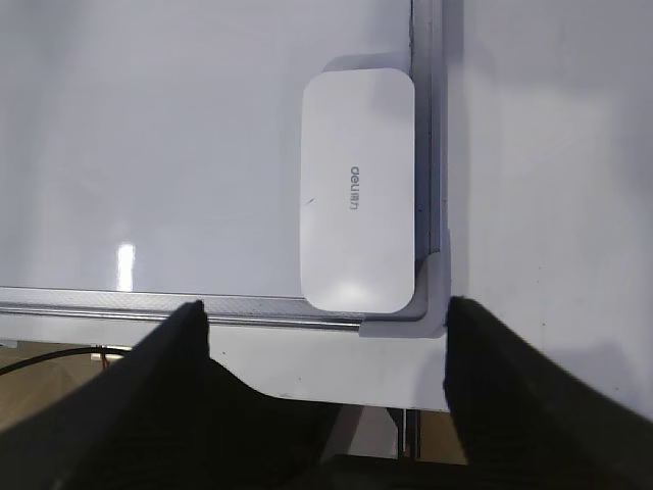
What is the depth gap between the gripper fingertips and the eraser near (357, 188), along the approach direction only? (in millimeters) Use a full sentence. The eraser near (357, 188) lies ahead of the gripper tips, along the gripper axis, by 153 mm.
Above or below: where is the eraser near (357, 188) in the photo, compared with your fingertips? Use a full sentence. In the photo, the eraser near (357, 188) is above the fingertips.
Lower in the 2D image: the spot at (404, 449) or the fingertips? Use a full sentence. In the 2D image, the spot at (404, 449) appears lower than the fingertips.
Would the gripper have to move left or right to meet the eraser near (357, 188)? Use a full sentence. Aligning the TCP with the eraser near (357, 188) requires a shift to the right.
